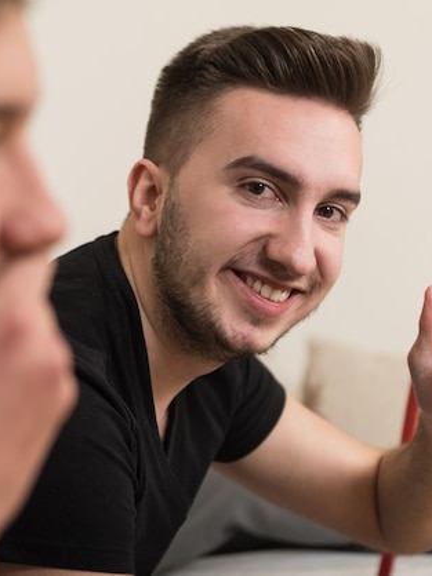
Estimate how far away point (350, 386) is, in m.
2.073
